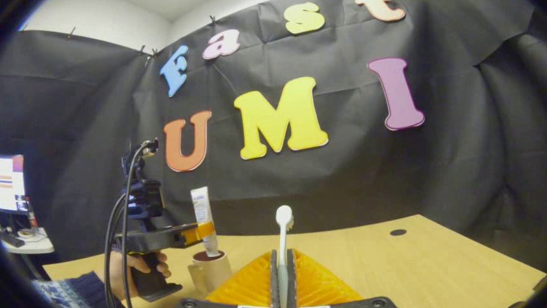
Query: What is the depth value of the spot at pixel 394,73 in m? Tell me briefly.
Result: 0.641 m or so.
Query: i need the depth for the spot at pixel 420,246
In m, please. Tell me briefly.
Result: 0.377 m or so.
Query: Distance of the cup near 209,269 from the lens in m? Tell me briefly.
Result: About 0.320 m.
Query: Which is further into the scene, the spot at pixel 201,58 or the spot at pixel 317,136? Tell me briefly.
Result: My answer is the spot at pixel 201,58.
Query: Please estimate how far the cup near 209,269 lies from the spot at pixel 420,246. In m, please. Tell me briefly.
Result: ~0.498 m
